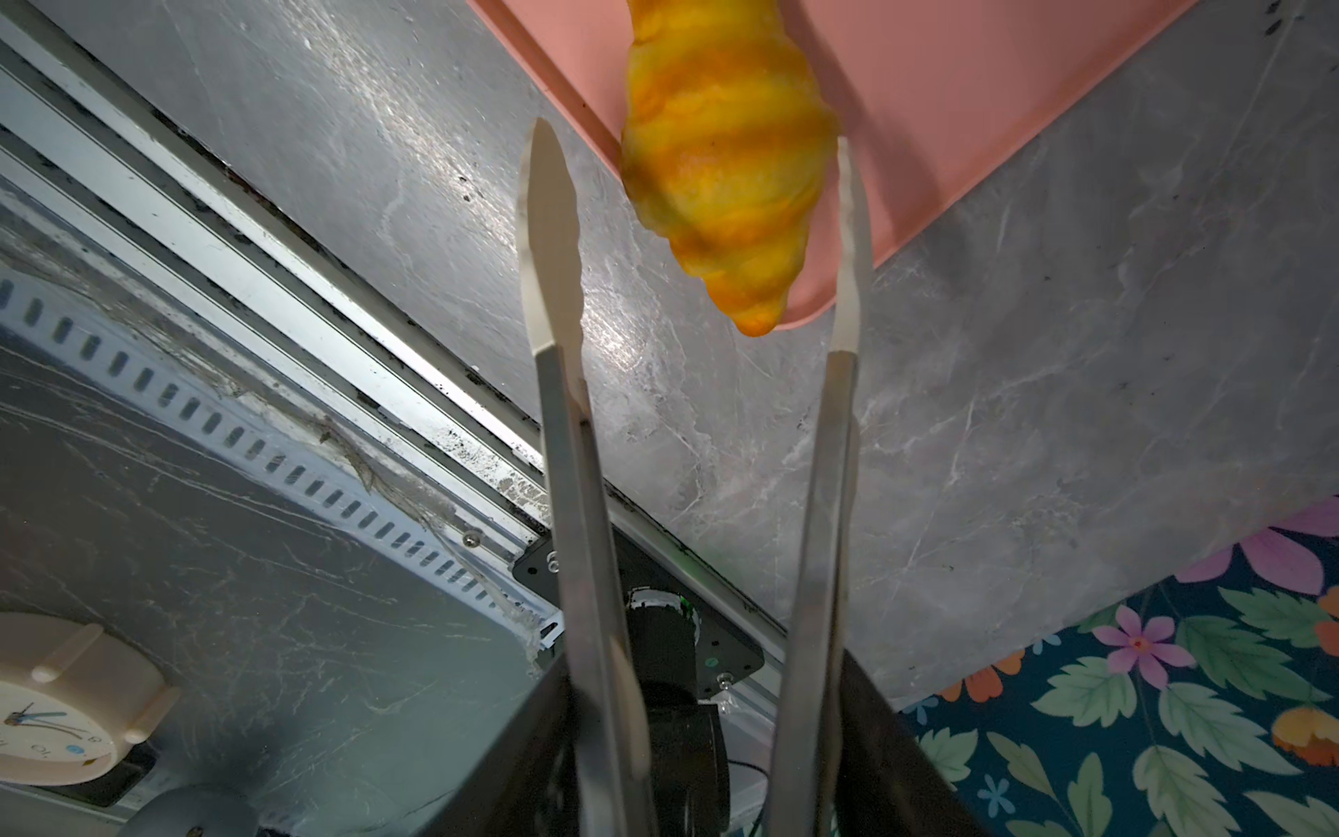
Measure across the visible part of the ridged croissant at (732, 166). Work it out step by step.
Actual size: about 7.4 cm
Edge pixels: (621, 161), (825, 171)
Size in the image = sqrt((825 - 621)^2 + (171 - 161)^2) = 204 px
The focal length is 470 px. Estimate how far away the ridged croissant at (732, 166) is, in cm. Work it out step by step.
Distance from the camera = focal length * actual size / size in the image = 470 * 7.4 / 204 = 17.0 cm
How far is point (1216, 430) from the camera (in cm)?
30.0
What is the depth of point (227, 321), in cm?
23.0
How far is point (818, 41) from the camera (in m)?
0.188
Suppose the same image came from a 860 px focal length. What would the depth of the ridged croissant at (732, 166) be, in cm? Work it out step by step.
Distance from the camera = focal length * actual size / size in the image = 860 * 7.4 / 204 = 31.2 cm
